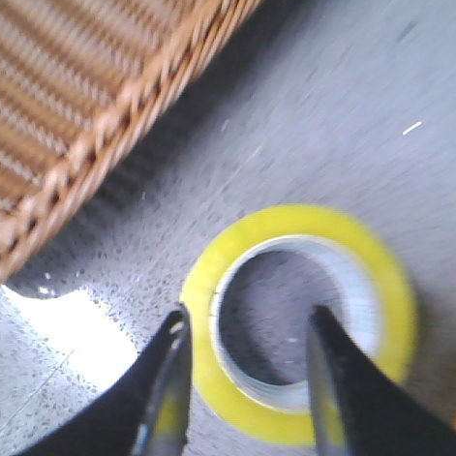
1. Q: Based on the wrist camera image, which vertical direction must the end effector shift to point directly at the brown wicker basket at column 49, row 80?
Up.
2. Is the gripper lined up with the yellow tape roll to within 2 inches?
Nope.
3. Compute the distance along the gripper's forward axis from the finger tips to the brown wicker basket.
6.8 inches.
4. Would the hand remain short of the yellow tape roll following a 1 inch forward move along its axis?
Yep.
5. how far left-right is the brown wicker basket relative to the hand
Left 4.1 inches.
